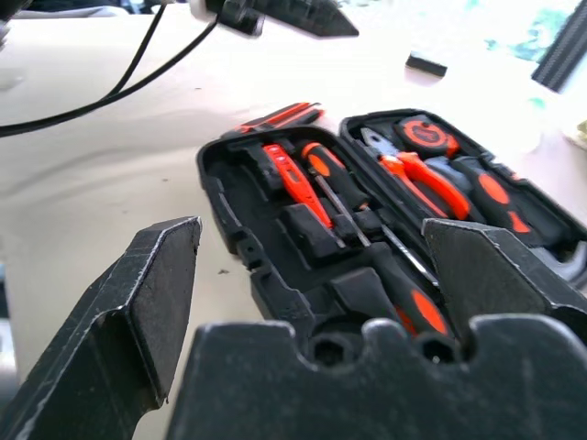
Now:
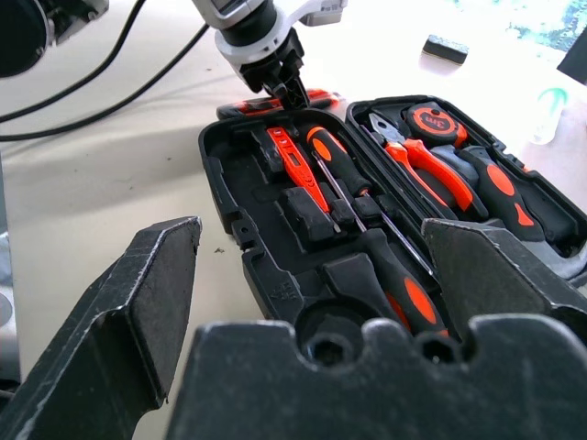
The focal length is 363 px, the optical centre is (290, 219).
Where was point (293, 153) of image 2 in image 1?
[292, 170]
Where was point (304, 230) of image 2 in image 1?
[308, 247]
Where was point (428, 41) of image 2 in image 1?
[411, 56]
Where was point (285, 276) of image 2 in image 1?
[294, 294]
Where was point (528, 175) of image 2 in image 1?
[519, 183]
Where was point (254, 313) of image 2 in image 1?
hidden
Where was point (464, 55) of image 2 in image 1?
[444, 68]
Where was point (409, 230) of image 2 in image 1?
[411, 242]
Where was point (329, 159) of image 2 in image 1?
[327, 174]
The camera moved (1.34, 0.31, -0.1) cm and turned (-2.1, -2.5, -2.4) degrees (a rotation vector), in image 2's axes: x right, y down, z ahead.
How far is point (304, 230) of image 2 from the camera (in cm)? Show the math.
Same point in image 1: (308, 247)
Lens distortion: small
With the camera's turn undone = (308, 247) rotated by (2.1, 2.5, 2.4) degrees = (323, 235)
Disparity in x = 323 − 304 = 19 px
Pixels from centre = 323 − 290 = 33 px
Depth = (focal length × move right − pixels from centre × move ahead) ÷ disparity = (363 × 1.34 − 33 × (-0.1)) ÷ 19 = (486.42 − (-3.3)) ÷ 19 = 489.72 ÷ 19 = 25.8 cm
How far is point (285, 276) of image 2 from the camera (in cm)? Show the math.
Same point in image 1: (294, 294)
Lens distortion: small
With the camera's turn undone = (294, 294) rotated by (2.1, 2.5, 2.4) degrees = (307, 281)
Disparity in x = 307 − 285 = 22 px
Pixels from centre = 307 − 290 = 17 px
Depth = (focal length × move right − pixels from centre × move ahead) ÷ disparity = (363 × 1.34 − 17 × (-0.1)) ÷ 22 = (486.42 − (-1.7)) ÷ 22 = 488.12 ÷ 22 = 22.2 cm
